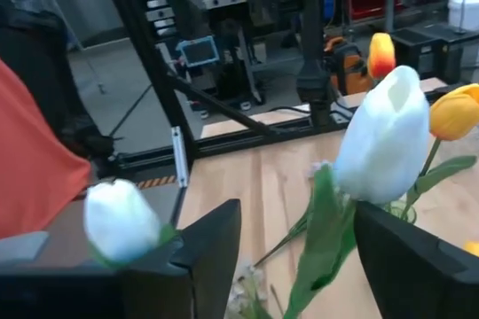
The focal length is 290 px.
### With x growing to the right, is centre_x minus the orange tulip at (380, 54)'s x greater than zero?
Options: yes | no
no

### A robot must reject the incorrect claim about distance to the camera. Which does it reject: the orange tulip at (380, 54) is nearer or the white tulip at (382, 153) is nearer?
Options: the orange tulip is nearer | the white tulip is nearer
the orange tulip is nearer

